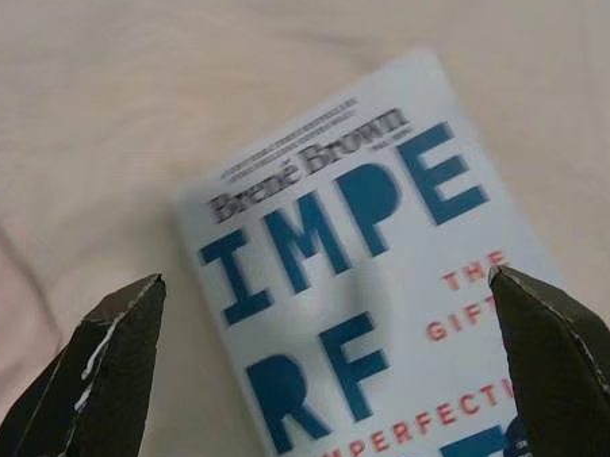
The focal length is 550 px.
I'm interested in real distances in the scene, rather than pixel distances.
1. I'd like to know the distance between point (x=50, y=173) and point (x=191, y=199).
~0.075 m
2. Check whether the distance from the camera to the book at pixel (x=394, y=326) exceeds 0.4 m. (yes/no)
No
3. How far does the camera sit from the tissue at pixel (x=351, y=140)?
Not in frame
